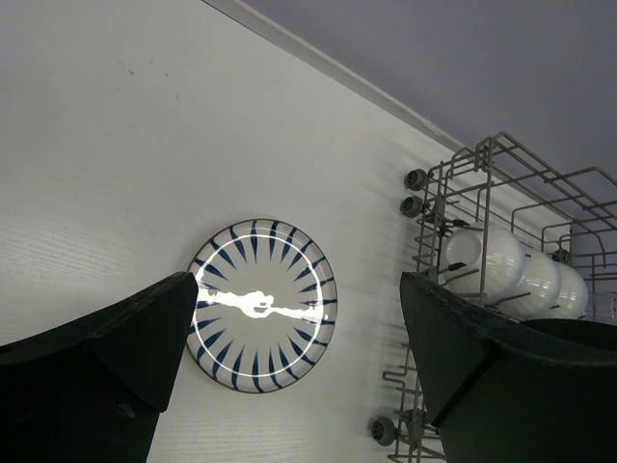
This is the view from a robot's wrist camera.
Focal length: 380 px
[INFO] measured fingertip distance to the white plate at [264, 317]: 12.4 in
